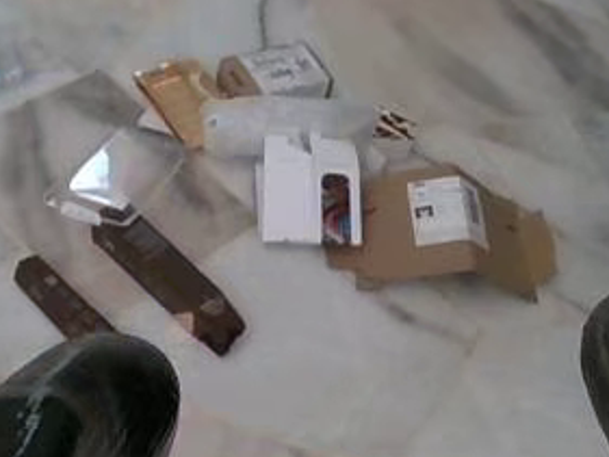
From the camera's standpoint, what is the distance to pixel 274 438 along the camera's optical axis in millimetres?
862

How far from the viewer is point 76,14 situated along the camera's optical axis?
3.912 feet

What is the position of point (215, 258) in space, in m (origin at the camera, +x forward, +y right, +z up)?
(0.983, -0.100, -0.036)

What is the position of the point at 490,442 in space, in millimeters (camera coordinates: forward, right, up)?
(916, 195, -226)

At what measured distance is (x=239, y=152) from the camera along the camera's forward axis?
106.0 centimetres

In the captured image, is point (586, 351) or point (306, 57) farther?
point (306, 57)

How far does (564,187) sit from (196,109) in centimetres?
48.6

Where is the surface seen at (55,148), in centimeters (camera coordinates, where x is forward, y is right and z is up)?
(103.7, -29.5, 9.3)

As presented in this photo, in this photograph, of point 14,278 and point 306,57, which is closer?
point 14,278

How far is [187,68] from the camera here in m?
1.144

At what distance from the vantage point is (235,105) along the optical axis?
1078 mm

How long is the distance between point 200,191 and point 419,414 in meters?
0.361

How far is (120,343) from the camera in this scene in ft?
0.314

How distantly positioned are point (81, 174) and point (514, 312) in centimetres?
52.5

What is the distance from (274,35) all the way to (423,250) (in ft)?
1.358

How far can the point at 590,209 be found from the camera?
1166 mm

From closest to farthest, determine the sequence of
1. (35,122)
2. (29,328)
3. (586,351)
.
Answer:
(586,351) < (29,328) < (35,122)

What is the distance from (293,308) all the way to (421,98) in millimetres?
408

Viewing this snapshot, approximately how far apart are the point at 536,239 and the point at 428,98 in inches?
10.24

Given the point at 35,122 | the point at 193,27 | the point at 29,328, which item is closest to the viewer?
the point at 29,328

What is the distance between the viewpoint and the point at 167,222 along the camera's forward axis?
100.0 centimetres

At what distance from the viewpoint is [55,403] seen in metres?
0.072

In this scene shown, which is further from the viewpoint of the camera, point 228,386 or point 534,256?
point 534,256
